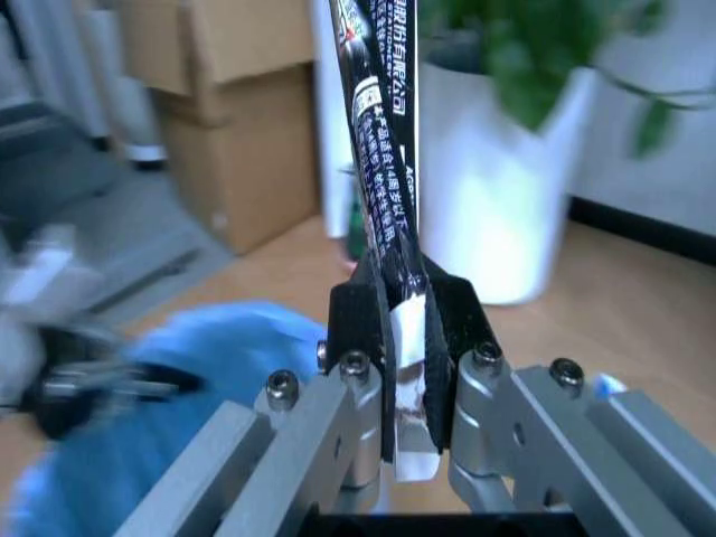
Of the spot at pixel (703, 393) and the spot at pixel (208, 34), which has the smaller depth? spot at pixel (703, 393)
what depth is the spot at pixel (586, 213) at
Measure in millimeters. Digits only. 1107
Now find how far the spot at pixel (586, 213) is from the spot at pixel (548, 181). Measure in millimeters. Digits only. 447
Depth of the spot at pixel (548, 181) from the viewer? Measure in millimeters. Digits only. 777
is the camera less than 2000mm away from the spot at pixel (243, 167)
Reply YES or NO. YES.
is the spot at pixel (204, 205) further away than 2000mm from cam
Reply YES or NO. NO.
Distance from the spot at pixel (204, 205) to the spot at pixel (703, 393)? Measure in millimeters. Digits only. 1267
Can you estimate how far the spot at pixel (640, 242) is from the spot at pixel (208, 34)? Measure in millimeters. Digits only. 1248
